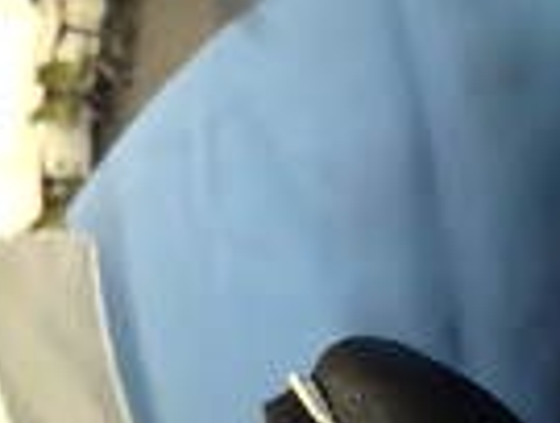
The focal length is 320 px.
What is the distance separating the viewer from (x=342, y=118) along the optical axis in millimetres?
113

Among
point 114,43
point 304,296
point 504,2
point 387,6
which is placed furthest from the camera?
point 114,43

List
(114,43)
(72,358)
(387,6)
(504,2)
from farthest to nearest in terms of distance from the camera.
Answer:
(114,43) → (72,358) → (387,6) → (504,2)

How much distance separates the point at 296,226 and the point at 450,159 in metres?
0.067

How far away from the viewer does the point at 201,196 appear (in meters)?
0.189

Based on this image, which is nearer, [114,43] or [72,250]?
[72,250]

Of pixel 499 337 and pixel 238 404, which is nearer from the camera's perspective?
pixel 499 337

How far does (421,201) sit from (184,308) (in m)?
0.176

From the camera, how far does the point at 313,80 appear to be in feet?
0.402

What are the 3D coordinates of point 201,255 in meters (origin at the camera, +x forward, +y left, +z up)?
(0.191, 0.048, -0.026)

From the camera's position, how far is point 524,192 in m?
0.071

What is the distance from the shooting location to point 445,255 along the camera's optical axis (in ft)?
0.288

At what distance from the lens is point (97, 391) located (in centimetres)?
35.4

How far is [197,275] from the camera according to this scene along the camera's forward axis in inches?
7.73

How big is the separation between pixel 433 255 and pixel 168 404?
0.274 meters

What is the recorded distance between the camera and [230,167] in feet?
0.544

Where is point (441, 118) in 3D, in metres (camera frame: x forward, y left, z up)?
(0.087, -0.048, 0.028)

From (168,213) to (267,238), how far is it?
10.9 cm

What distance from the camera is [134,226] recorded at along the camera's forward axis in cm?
27.9

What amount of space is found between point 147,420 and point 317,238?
13.52 inches

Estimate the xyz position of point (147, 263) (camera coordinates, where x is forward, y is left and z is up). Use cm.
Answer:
(25.9, 11.2, -4.4)

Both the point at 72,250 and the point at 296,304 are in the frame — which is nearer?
the point at 296,304

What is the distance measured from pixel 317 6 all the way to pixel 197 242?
0.145m
